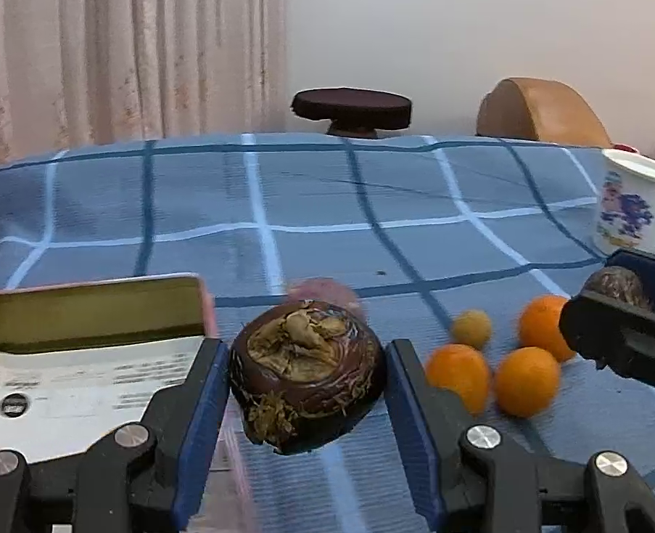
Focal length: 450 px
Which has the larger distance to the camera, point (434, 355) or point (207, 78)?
Point (207, 78).

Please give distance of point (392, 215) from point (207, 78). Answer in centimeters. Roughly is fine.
About 170 cm.

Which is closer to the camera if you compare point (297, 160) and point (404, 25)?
Point (297, 160).

